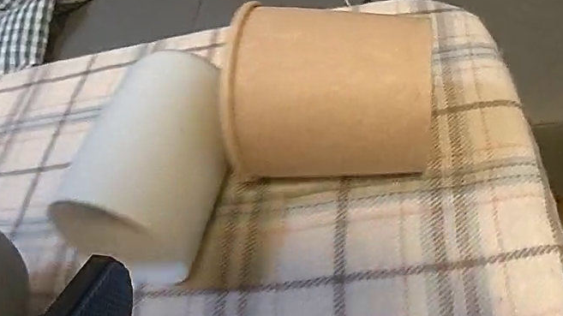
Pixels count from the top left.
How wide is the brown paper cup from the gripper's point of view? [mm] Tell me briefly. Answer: For the brown paper cup, the width is 87 mm.
